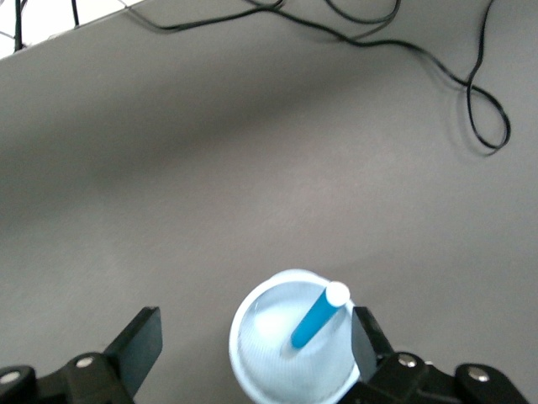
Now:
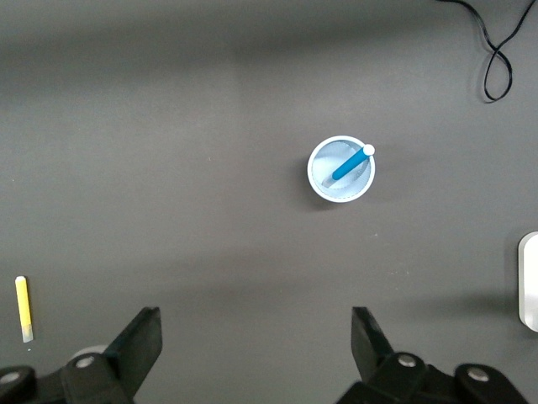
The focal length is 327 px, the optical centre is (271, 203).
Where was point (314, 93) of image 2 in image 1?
[230, 207]
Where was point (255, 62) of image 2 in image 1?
[129, 187]
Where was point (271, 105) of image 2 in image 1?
[166, 244]
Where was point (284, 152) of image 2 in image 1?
[205, 314]
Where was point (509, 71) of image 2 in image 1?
[498, 108]
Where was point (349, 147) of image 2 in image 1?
[306, 285]
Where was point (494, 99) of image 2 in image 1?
[496, 147]
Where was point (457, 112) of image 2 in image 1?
[452, 179]
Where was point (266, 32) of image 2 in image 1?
[138, 141]
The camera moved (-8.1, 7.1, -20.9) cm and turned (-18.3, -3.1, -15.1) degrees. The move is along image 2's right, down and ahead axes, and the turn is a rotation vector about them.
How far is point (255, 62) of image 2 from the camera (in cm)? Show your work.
Same point in image 1: (129, 187)
Lens distortion: small
Without the rotation = (129, 187) rotated by (18.3, 3.1, 15.1) degrees = (162, 42)
Disparity in x = 162 - 255 = -93 px
Pixels from centre = 162 - 271 = -109 px
Depth = (focal length × move right - pixels from centre × move ahead) / disparity = (327 × (-8.1) - (-109) × (-20.9)) / (-93) = (-2648.7 - 2278.1) / (-93) = -4926.8 / (-93) = 53.0 cm
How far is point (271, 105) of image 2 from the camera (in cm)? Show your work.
Same point in image 1: (166, 244)
Lens distortion: small
Without the rotation = (166, 244) rotated by (18.3, 3.1, 15.1) degrees = (190, 113)
Disparity in x = 190 - 271 = -81 px
Pixels from centre = 190 - 271 = -81 px
Depth = (focal length × move right - pixels from centre × move ahead) / disparity = (327 × (-8.1) - (-81) × (-20.9)) / (-81) = (-2648.7 - 1692.9) / (-81) = -4341.6 / (-81) = 53.6 cm
